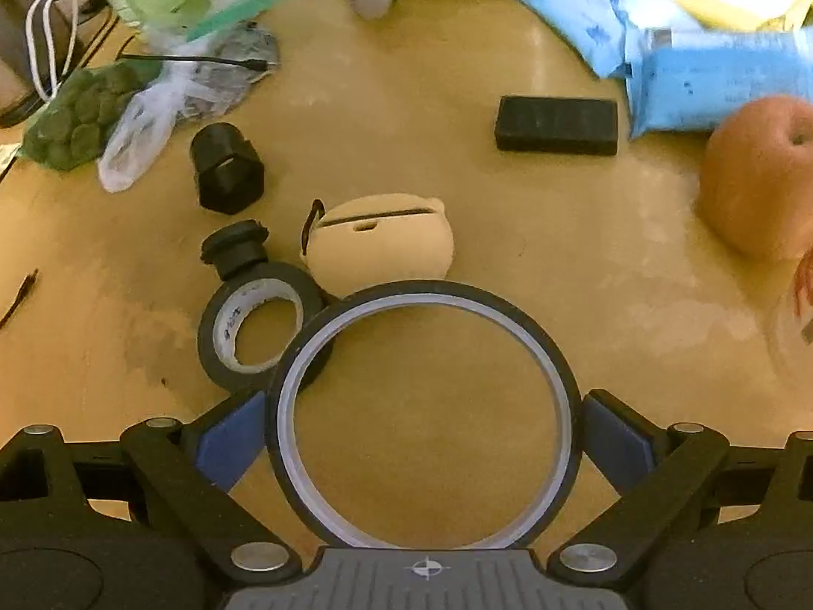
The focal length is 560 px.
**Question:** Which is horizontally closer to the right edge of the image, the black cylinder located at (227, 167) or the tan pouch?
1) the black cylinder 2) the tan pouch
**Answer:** 2

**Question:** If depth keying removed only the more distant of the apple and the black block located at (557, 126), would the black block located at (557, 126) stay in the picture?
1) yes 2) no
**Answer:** 2

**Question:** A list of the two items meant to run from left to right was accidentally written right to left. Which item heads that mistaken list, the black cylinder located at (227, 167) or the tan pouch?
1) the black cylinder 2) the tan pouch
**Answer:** 2

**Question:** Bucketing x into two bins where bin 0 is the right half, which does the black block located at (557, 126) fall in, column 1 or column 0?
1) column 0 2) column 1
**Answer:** 1

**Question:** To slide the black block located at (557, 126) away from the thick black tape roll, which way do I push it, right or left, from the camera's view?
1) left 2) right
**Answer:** 2

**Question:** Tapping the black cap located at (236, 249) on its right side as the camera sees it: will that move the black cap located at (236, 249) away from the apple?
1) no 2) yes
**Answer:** 2

